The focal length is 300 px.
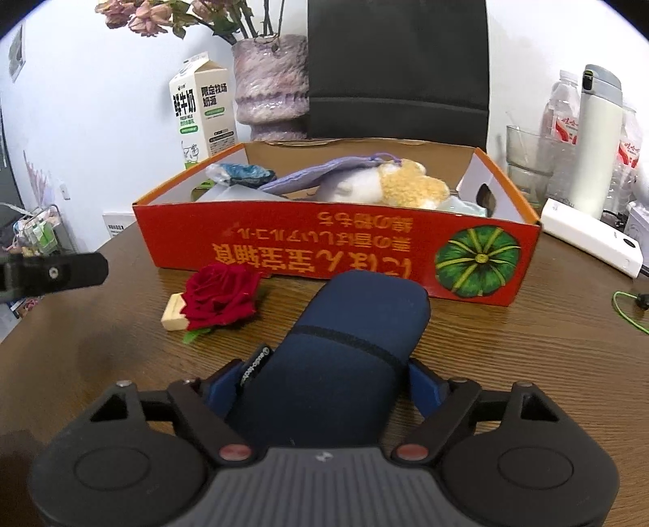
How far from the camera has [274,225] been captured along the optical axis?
0.202 m

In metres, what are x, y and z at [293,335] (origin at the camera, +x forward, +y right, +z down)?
(0.136, -0.015, 0.019)

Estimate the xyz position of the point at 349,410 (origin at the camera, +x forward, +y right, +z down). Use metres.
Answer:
(0.110, 0.009, 0.045)

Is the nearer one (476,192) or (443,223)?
(443,223)

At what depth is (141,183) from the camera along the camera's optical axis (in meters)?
0.770

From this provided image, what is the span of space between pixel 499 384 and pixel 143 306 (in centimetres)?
27.6

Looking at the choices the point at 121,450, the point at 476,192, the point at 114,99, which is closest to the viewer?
the point at 121,450

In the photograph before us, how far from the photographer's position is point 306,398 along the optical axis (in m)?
0.112

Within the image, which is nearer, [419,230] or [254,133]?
[419,230]

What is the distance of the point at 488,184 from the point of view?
260 millimetres

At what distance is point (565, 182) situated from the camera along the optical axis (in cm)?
30.9

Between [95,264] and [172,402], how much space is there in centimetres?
11.0

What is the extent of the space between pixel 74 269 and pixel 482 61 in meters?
0.441

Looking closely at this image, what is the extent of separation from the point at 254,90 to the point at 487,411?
47.6 cm

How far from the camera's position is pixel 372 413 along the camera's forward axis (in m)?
0.112

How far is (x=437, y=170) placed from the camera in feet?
1.153

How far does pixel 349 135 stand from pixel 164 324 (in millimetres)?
350

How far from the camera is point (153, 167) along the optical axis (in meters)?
0.710

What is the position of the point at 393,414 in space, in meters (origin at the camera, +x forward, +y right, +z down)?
(0.142, 0.034, 0.062)

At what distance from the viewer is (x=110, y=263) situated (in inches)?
11.72

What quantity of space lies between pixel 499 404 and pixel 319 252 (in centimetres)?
15.6

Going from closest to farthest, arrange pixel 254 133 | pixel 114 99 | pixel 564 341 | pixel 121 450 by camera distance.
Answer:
pixel 121 450, pixel 564 341, pixel 254 133, pixel 114 99

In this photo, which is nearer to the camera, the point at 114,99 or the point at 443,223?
the point at 443,223
